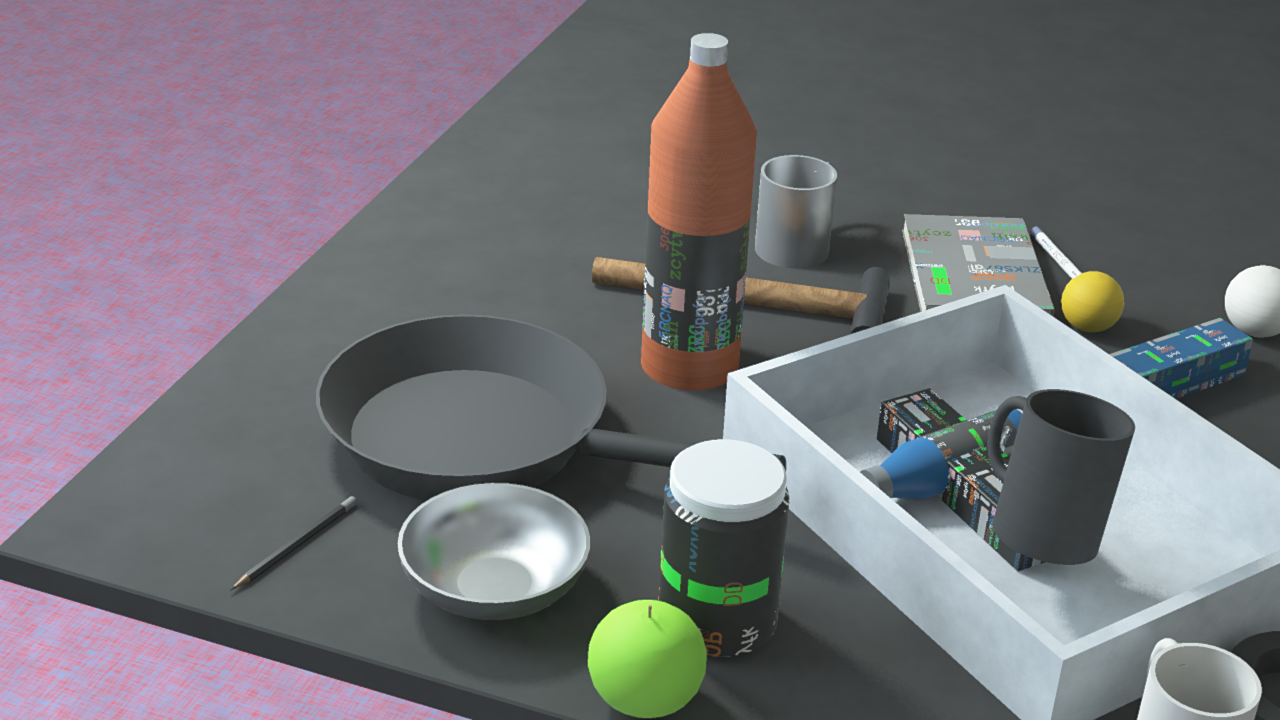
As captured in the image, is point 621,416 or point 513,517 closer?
point 513,517

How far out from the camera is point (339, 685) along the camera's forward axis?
2485 mm

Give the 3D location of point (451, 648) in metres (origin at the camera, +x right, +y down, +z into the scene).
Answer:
(-0.136, 0.209, 1.369)

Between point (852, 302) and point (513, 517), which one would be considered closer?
point (513, 517)

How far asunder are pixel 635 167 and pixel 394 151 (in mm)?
1847

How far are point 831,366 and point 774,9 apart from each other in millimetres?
923

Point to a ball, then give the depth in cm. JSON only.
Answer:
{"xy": [1092, 301], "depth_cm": 173.5}

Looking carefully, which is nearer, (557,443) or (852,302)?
(557,443)

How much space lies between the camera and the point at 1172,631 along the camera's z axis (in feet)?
4.368

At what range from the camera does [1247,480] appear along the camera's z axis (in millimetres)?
1483

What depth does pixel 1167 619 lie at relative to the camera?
51.94 inches

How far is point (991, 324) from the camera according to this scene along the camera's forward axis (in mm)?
1688

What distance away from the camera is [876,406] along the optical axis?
1.648 m

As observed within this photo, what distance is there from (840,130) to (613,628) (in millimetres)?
966

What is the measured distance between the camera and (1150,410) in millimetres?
1556

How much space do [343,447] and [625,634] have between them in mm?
349

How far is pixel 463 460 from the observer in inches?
61.27

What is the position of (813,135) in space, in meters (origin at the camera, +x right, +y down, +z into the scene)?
(0.193, -0.249, 2.102)
